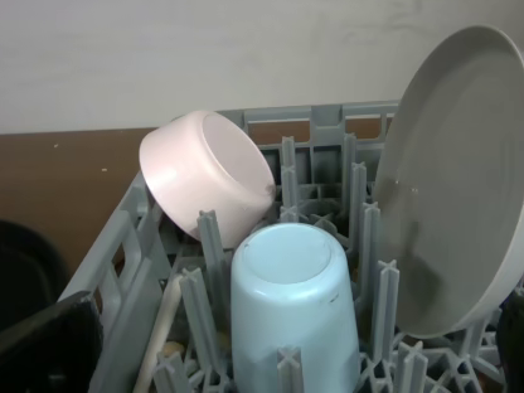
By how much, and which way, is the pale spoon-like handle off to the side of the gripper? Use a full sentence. The left-right offset of the pale spoon-like handle with respect to the end effector is 9.3 centimeters to the left.
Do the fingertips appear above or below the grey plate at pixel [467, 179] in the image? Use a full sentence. In the image, the fingertips are below the grey plate at pixel [467, 179].
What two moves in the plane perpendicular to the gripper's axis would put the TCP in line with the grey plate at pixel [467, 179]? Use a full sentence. Aligning the claw with the grey plate at pixel [467, 179] in the tool frame takes 10.4 centimeters to the right and 3.9 centimeters down.
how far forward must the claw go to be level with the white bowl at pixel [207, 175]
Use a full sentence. Projected onto the approach axis, the distance from the fingertips to the white bowl comes to 19.4 centimeters.
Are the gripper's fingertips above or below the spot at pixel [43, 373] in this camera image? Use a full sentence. The gripper's fingertips appear above the spot at pixel [43, 373] in the camera image.
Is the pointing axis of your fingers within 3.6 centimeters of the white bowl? No
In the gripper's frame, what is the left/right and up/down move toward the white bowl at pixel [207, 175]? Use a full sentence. The in-plane displacement from the gripper axis to the white bowl at pixel [207, 175] amounts to 6.4 centimeters to the left and 5.8 centimeters down.
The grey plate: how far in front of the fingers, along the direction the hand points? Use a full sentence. The forward distance from the fingertips along the tool axis to the grey plate is 15.0 centimeters.
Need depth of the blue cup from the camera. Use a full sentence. The blue cup is at a depth of 18.6 centimeters.
